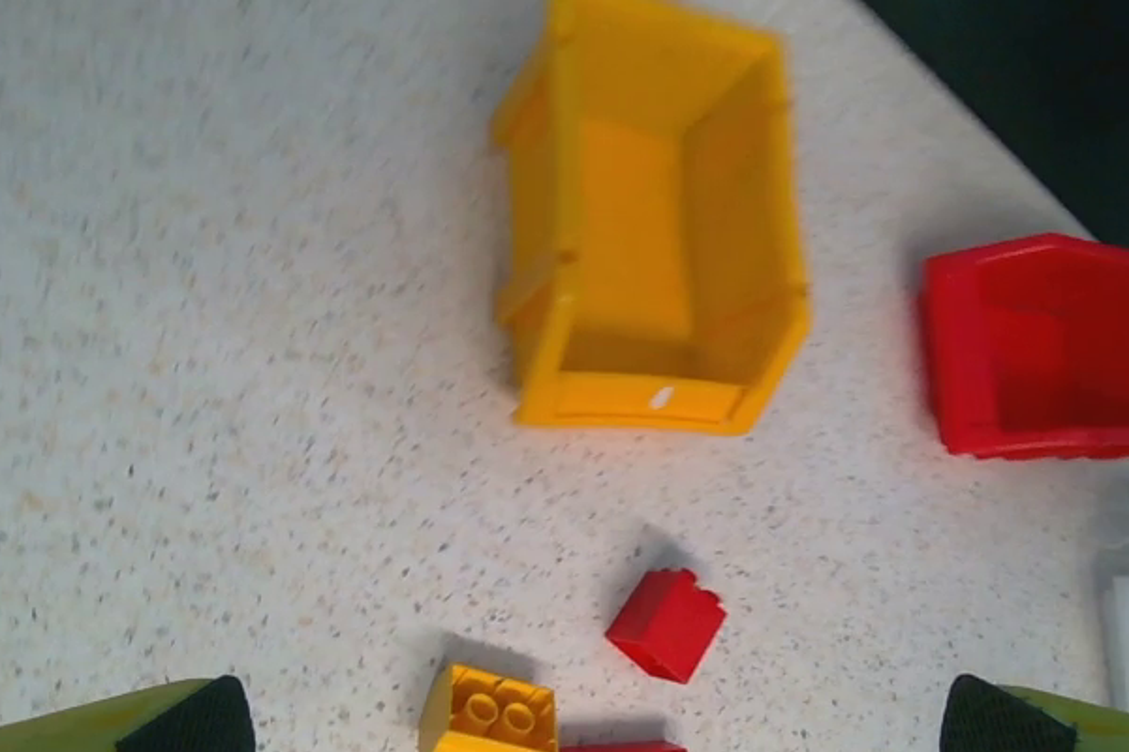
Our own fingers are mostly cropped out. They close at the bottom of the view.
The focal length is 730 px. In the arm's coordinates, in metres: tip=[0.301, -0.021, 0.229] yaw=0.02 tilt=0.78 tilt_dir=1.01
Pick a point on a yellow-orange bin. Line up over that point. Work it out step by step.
Yellow-orange bin: pixel (652, 309)
Spot straight below the gripper: (333, 613)
Offset right in the picture ≈ 0.147 m
Offset up in the picture ≈ 0.148 m
Picture right, in the arm's axes = (cos(yaw), sin(yaw)) = (cos(0.02), sin(0.02)) = (1.000, 0.020)
Picture up, in the arm's axes = (-sin(yaw), cos(yaw)) = (-0.020, 1.000)
Move = offset right * picture right + offset up * picture up = 0.147 * (1.000, 0.020) + 0.148 * (-0.020, 1.000) = (0.144, 0.151) m
Goal = tip + move = (0.301, -0.021) + (0.144, 0.151) = (0.445, 0.130) m
Length of the move = sqrt(0.144^2 + 0.151^2) = 0.209 m
Lined up before moving (within 0.02 m)? 0.209 >= 0.02, so no
